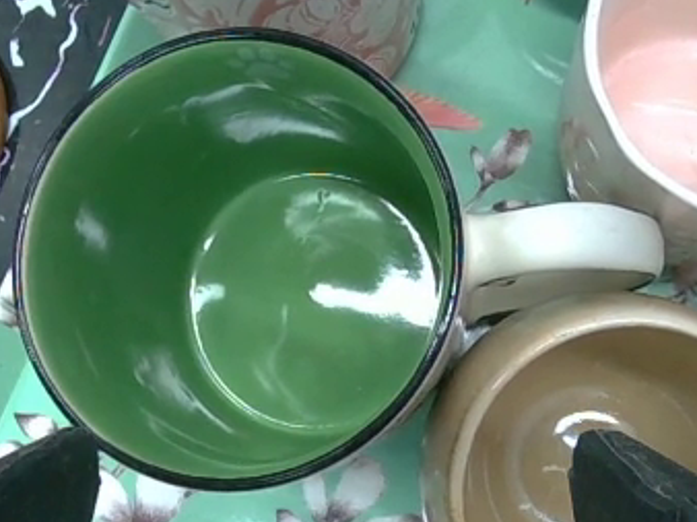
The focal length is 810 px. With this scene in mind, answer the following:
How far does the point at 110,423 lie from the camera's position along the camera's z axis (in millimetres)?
184

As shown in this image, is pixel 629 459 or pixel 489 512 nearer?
pixel 629 459

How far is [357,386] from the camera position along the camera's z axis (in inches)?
10.62

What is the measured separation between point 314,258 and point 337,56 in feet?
0.351

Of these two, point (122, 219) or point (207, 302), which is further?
point (207, 302)

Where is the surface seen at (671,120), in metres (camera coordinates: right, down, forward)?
(0.108, -0.046, 0.273)

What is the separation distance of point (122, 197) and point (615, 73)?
0.166 m

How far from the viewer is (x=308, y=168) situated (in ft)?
0.900

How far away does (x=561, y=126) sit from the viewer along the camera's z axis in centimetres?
24.6

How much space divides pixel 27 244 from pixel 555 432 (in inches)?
6.45

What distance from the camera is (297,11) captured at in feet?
0.700

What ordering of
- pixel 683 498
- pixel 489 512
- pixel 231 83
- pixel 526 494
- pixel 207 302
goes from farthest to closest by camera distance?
pixel 207 302 → pixel 526 494 → pixel 489 512 → pixel 231 83 → pixel 683 498

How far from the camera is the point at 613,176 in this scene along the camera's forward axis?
0.205 metres

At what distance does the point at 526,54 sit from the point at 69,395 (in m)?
0.193

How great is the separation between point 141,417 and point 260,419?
0.250 feet

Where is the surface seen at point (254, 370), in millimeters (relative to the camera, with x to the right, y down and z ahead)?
(-32, 37, 275)

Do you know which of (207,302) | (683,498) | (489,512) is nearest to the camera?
(683,498)

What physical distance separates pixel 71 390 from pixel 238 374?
0.096 meters

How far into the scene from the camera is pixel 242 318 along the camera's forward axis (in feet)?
0.912

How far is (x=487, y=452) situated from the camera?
0.797 ft

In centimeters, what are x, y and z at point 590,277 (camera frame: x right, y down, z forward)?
(5.7, 0.4, 19.0)

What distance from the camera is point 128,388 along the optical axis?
0.678 ft

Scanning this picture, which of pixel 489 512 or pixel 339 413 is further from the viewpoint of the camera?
pixel 339 413
